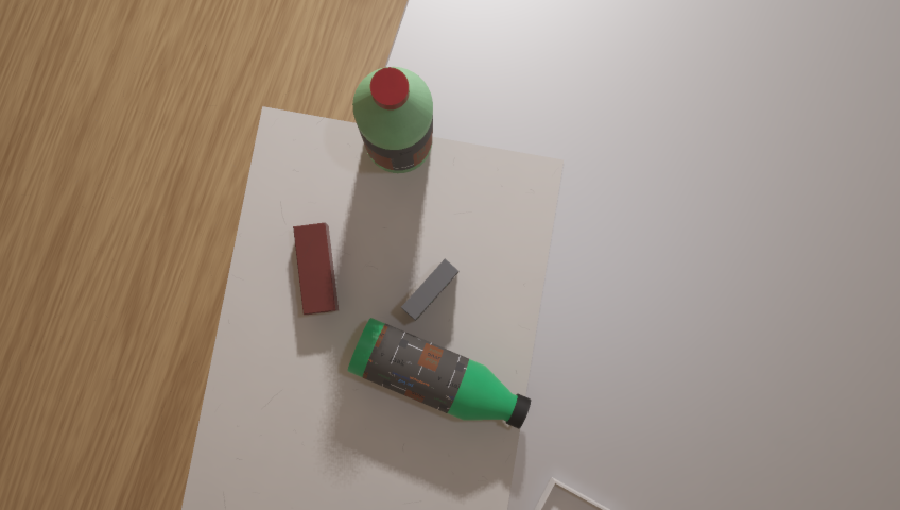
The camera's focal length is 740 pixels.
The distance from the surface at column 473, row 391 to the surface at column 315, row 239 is 20.6 cm.
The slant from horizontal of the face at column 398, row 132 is 59 degrees.
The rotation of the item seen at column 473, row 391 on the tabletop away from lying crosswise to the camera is 23 degrees.
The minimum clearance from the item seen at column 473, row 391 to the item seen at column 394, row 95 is 14.5 cm.
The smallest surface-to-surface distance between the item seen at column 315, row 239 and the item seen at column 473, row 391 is 3.3 cm.
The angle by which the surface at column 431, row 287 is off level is 0 degrees.
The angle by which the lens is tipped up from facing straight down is 5 degrees.
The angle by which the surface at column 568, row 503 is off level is 0 degrees.
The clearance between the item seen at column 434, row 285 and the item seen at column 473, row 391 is 1.3 cm.
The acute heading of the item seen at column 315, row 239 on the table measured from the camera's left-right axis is 82 degrees.
